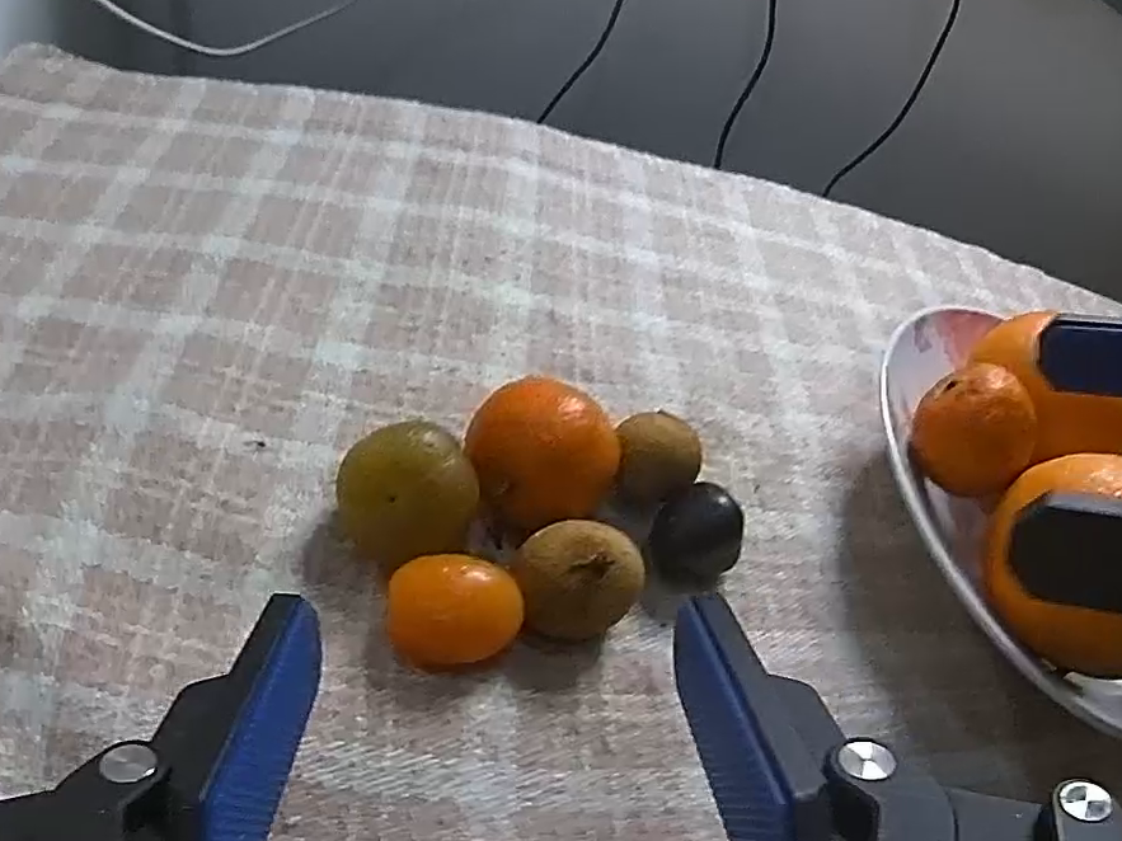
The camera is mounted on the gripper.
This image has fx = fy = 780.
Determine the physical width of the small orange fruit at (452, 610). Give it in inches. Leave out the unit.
1.1
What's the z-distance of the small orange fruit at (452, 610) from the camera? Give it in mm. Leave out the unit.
155
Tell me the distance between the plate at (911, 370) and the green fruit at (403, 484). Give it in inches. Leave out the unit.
6.8
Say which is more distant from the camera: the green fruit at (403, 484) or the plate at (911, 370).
plate
